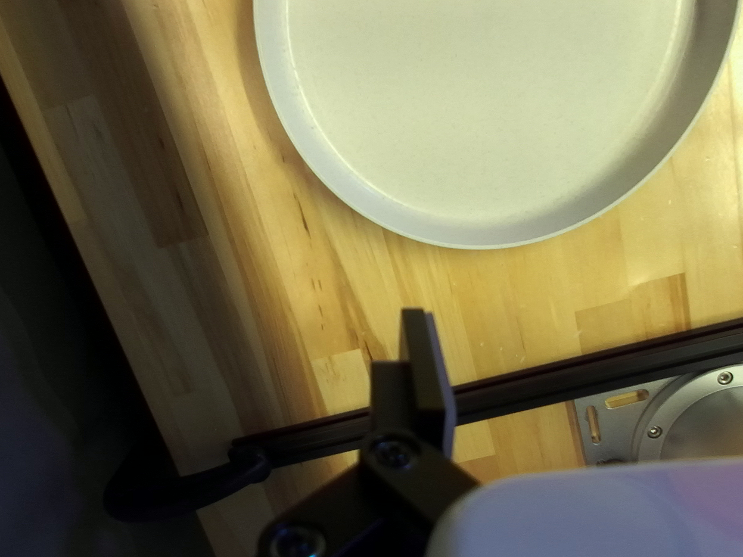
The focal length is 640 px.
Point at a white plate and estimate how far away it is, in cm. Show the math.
Position in the image: (484, 115)
Endpoints: (283, 124), (691, 124)
Apparent span = 691 - 283 = 408 px
Actual span ≈ 22.5 cm
Distance = focal length · actual span / apparent span = 640 · 22.5 / 408 = 35.3 cm
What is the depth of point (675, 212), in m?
0.381
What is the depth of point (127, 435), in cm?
50.0
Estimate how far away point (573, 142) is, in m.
0.366
